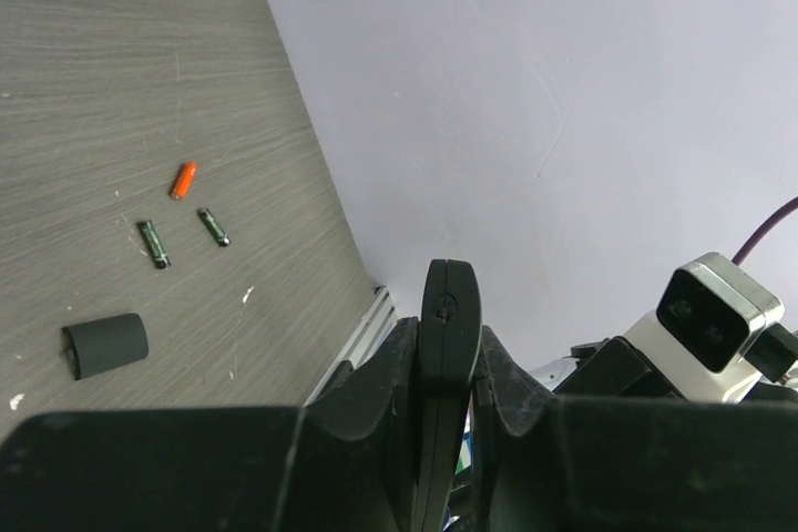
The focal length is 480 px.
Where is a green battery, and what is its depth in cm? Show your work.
Position in the image: (149, 233)
Edges: (143, 221), (165, 268)
Size in the image = sqrt((165 - 143)^2 + (268 - 221)^2) = 52 px
Real size ≈ 4.3 cm
Distance from the camera = focal length * real size / size in the image = 480 * 4.3 / 52 = 39.7 cm
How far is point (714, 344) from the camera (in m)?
0.213
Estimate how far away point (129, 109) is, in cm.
41.2
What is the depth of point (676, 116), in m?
0.670
